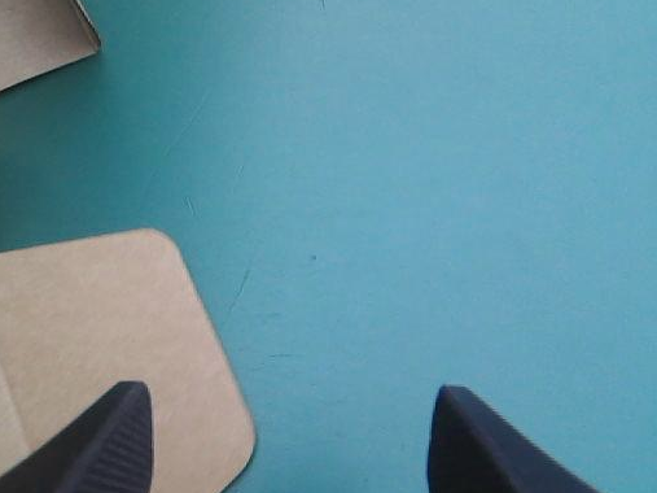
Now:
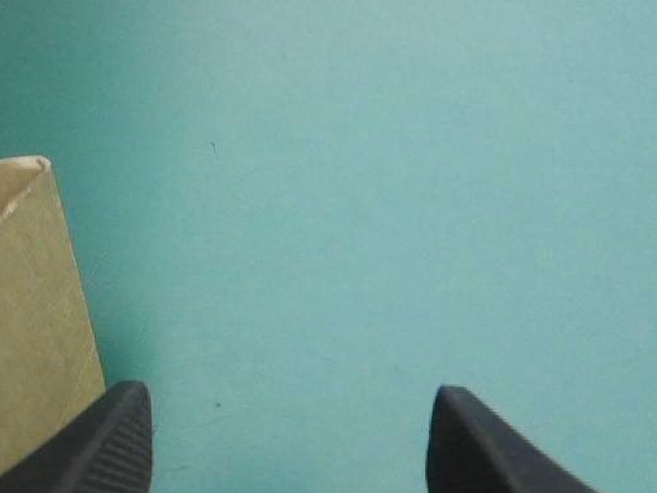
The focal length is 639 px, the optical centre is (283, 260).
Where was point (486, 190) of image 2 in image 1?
[629, 58]
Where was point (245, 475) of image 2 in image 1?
[339, 330]
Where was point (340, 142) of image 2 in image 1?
[462, 1]
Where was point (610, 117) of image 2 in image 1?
out of view
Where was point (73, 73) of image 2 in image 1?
out of view
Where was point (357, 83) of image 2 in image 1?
out of view
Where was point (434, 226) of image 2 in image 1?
[566, 93]
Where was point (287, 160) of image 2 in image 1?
[401, 17]
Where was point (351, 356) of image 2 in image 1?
[462, 221]
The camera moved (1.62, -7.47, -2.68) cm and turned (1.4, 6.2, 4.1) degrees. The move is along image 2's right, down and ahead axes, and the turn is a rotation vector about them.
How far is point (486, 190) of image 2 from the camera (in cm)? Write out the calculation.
Match in image 1: (629, 58)
Lens distortion: small
Without the rotation = (629, 58) rotated by (-1.4, -6.2, -4.1) degrees = (528, 64)
Shift in y = 64 - 190 = -126 px
Pixels from centre = 64 - 260 = -196 px
Depth = (focal length * move down - pixels from centre * move ahead) / shift = (639 * (-7.47) - (-196) * (-2.68)) / (-126) = (-4773.33 - 525.28) / (-126) = -5298.61 / (-126) = 42.1 cm
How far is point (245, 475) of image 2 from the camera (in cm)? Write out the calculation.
Match in image 1: (339, 330)
Lens distortion: small
Without the rotation = (339, 330) rotated by (-1.4, -6.2, -4.1) degrees = (275, 344)
Shift in y = 344 - 475 = -131 px
Pixels from centre = 344 - 260 = 84 px
Depth = (focal length * move down - pixels from centre * move ahead) / shift = (639 * (-7.47) - 84 * (-2.68)) / (-131) = (-4773.33 - (-225.12)) / (-131) = -4548.21 / (-131) = 34.7 cm
